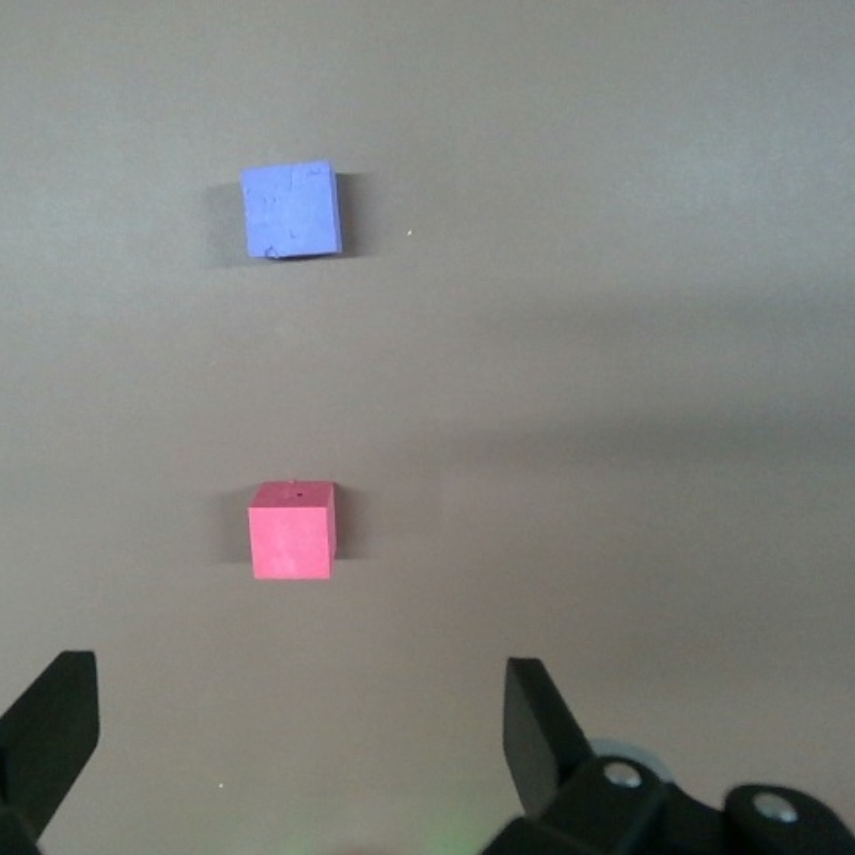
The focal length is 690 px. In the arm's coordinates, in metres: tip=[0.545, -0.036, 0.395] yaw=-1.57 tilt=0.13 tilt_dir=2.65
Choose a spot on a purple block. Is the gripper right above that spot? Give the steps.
Purple block: pixel (291, 196)
Going straight down, the gripper lands at: (364, 410)
Gap right in the image ≈ -0.045 m
Gap up in the image ≈ 0.157 m
Image right, in the arm's axes = (cos(yaw), sin(yaw)) = (cos(-1.57), sin(-1.57)) = (0.001, -1.000)
Image up, in the arm's axes = (-sin(yaw), cos(yaw)) = (1.000, 0.001)
Move = gap right · image right + gap up · image up = -0.045 · (0.001, -1.000) + 0.157 · (1.000, 0.001) = (0.157, 0.045) m
Target = tip + move = (0.545, -0.036) + (0.157, 0.045) = (0.702, 0.009) m
Distance to move = √(0.157² + 0.045²) = 0.163 m
Lined up (within 0.02 m)? 0.163 ≥ 0.02, so no
